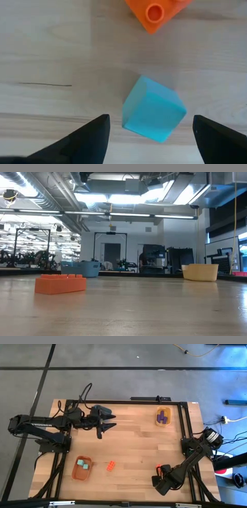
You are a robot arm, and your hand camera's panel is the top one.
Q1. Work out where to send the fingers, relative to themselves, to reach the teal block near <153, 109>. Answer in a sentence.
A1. You'd move 1 mm left, 12 mm up and 8 mm back.

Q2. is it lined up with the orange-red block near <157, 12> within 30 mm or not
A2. no

